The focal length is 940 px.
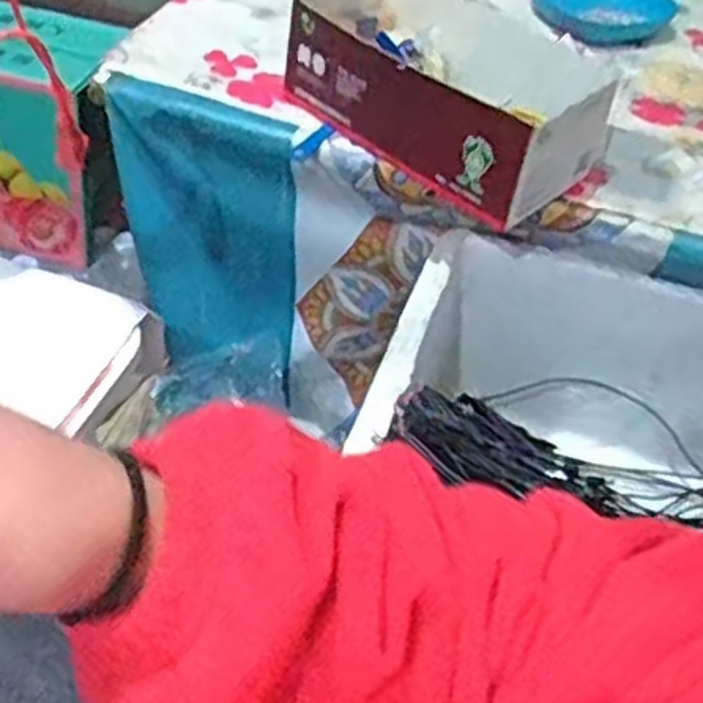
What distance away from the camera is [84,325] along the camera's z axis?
2.044 ft

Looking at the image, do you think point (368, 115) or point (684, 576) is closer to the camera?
point (684, 576)

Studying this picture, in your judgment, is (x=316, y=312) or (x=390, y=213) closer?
(x=390, y=213)

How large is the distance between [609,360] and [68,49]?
26.06 inches

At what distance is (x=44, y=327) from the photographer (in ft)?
2.033

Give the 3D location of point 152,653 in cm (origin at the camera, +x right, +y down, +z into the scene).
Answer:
(-6.3, 9.5, 28.8)

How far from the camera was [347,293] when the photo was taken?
0.945 meters

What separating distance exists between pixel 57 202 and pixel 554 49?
562mm

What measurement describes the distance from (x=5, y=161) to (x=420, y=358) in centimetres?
54.7

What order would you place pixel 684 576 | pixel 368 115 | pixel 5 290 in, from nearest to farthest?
pixel 684 576 < pixel 5 290 < pixel 368 115

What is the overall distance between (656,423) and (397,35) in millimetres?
431

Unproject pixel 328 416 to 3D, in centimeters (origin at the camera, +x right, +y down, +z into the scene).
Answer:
(-2.7, 7.4, 106.1)

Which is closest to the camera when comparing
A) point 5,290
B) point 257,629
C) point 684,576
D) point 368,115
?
point 257,629

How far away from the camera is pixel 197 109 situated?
0.818 metres

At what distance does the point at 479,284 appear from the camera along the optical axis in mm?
878

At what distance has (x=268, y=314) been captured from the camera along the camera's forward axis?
0.951 meters

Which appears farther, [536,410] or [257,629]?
[536,410]

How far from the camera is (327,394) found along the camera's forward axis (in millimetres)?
1039

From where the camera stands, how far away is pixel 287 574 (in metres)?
0.284

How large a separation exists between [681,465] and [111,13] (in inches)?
32.29

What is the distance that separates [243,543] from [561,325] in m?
0.643

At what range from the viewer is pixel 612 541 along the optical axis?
0.385 m

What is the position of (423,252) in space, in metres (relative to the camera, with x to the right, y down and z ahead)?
(0.066, -0.092, 0.886)
